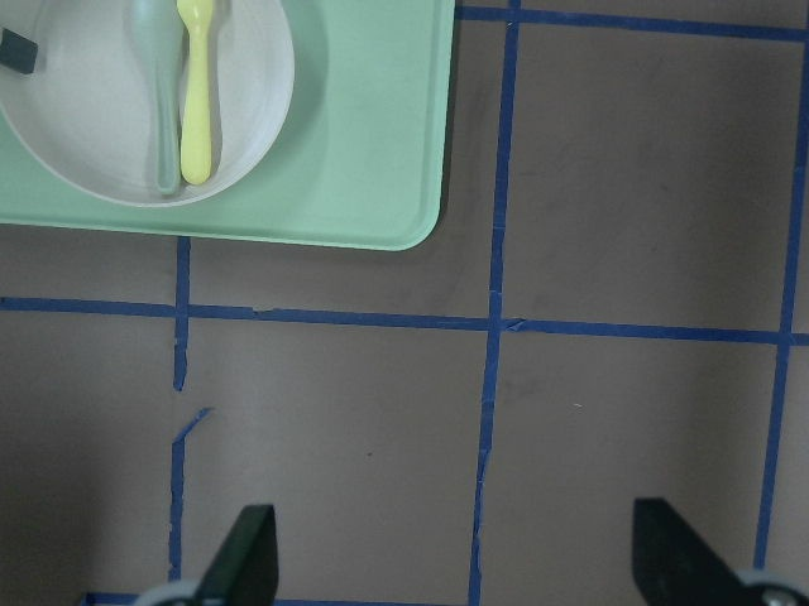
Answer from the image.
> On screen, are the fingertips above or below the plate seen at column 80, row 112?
below
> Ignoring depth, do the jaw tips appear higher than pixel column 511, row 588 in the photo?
yes
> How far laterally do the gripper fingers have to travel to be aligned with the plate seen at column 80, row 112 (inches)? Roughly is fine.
left: 10 inches
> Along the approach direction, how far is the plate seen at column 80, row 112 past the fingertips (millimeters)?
294 millimeters
